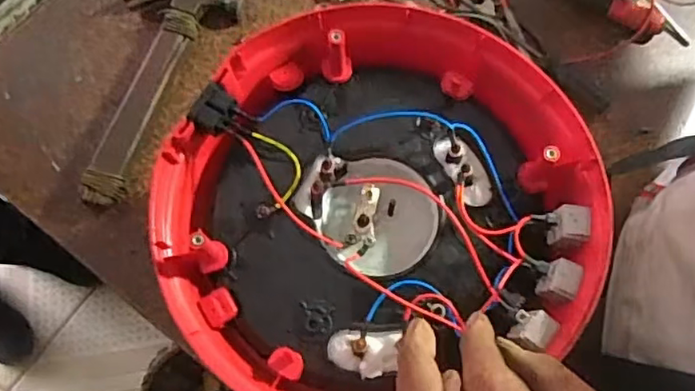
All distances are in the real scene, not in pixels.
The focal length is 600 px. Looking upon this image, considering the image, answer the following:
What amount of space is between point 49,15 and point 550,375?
0.59 metres

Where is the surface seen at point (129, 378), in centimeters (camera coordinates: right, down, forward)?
(-45.8, 38.8, 128.3)

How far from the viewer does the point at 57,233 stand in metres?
0.55

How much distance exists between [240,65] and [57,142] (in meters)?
0.27

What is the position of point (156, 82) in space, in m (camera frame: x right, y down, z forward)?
(-0.179, -0.105, 0.585)

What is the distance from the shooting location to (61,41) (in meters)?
0.62

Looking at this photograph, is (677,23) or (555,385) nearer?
(555,385)

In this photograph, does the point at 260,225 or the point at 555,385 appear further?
the point at 260,225

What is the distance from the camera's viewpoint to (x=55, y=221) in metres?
0.55

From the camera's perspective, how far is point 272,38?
0.40 meters

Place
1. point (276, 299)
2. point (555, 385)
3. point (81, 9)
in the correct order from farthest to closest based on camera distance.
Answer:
point (81, 9) > point (276, 299) > point (555, 385)

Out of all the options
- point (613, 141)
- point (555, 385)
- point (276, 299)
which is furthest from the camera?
point (613, 141)

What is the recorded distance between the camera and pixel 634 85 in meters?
0.59

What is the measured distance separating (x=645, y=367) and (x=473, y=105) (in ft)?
0.70

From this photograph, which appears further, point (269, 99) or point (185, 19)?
point (185, 19)

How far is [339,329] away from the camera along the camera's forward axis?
0.37m

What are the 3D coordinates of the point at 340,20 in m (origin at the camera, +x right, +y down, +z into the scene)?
(-0.004, -0.115, 0.405)

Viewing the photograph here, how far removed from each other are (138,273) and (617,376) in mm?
412

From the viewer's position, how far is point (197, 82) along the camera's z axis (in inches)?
23.79

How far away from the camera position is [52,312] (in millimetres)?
1320

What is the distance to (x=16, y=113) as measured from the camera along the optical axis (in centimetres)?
59.2

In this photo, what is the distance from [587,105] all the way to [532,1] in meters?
0.13

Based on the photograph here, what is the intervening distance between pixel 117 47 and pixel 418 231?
38.5 centimetres
